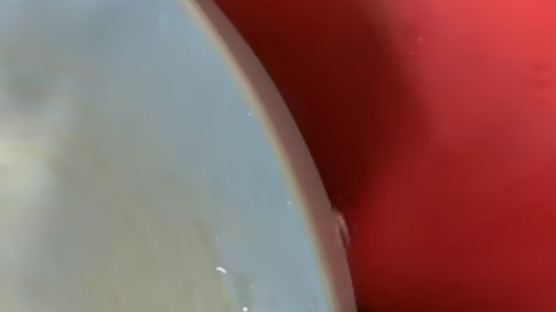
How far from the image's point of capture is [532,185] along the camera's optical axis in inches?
3.04

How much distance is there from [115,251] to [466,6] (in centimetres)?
8.6

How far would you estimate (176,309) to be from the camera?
116 millimetres

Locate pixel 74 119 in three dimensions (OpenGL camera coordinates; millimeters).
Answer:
(-41, 8, -122)

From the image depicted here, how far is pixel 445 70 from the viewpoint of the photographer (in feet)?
0.266

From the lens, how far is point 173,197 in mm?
111

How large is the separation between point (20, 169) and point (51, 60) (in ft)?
0.093

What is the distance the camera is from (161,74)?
10.6cm

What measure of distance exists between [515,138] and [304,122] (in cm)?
3.5

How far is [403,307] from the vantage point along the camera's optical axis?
3.64 inches

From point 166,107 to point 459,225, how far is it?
0.186 ft

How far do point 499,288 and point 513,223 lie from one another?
0.011 m

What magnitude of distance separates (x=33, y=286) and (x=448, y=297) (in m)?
0.099

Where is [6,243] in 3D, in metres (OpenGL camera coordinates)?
(-0.063, -0.020, -0.143)

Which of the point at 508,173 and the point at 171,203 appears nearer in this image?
the point at 508,173

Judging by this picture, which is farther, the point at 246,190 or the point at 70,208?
the point at 70,208

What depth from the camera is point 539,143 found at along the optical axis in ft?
0.248

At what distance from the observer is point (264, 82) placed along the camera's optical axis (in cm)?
9.7

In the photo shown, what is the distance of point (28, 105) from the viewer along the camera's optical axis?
130mm

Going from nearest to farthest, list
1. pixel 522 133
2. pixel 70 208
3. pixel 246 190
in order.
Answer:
pixel 522 133 → pixel 246 190 → pixel 70 208

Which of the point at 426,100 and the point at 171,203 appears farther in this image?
the point at 171,203

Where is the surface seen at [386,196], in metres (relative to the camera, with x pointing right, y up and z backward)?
(0.018, -0.006, -0.090)

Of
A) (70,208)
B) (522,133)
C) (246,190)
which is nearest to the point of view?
(522,133)
